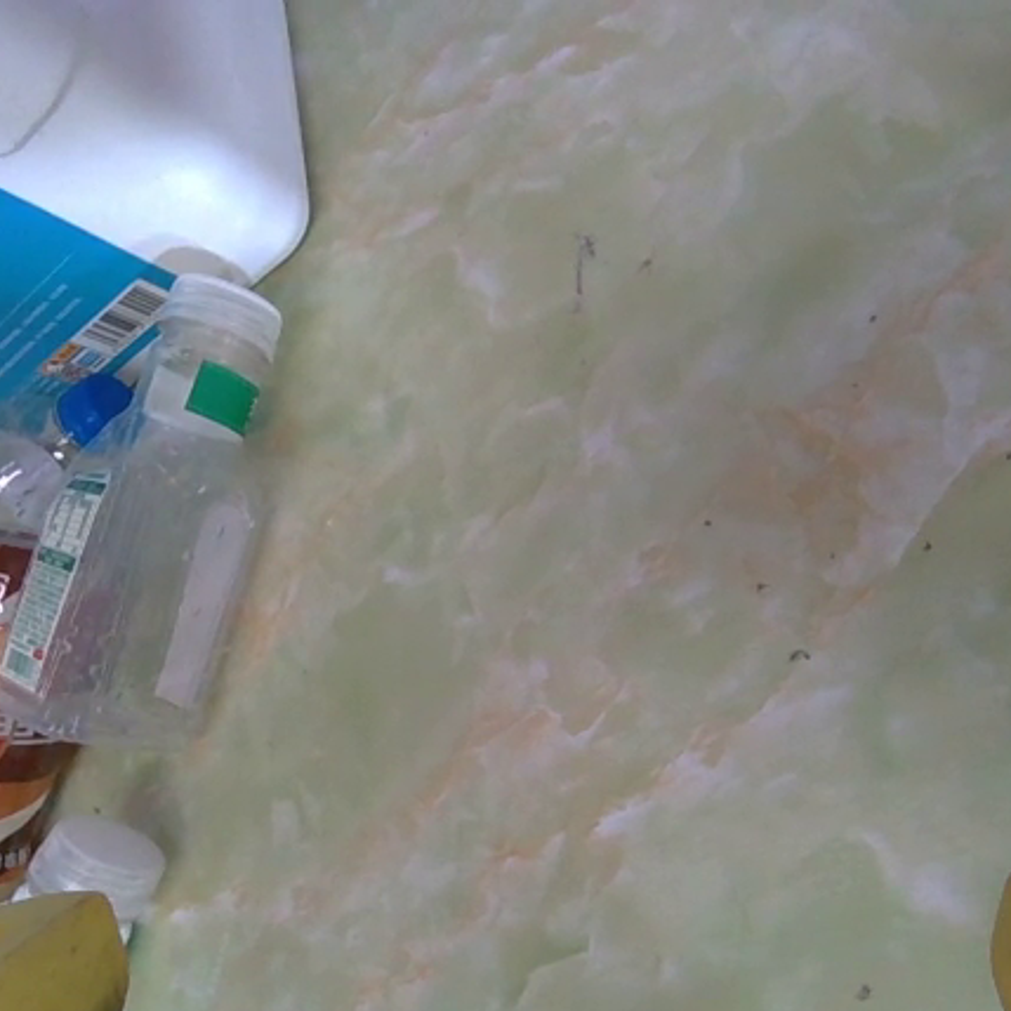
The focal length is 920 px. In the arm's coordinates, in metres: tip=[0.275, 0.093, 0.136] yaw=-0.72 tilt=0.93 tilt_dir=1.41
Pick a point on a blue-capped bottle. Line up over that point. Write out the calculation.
Blue-capped bottle: at (1, 472)
Where the gripper would land: (907, 888)
Error right in the image ~ -0.323 m
Error up in the image ~ 0.164 m
Image right, in the arm's axes = (cos(yaw), sin(yaw)) = (cos(-0.72), sin(-0.72)) = (0.752, -0.659)
Image up, in the arm's axes = (-sin(yaw), cos(yaw)) = (0.659, 0.752)
Move = error right * image right + error up * image up = -0.323 * (0.752, -0.659) + 0.164 * (0.659, 0.752) = (-0.135, 0.336) m
New position = tip + move = (0.275, 0.093) + (-0.135, 0.336) = (0.140, 0.429) m
Length of the move = sqrt((-0.135)**2 + 0.336**2) = 0.362 m
Lined up to begin with (within 0.02 m)? 0.362 >= 0.02, so no
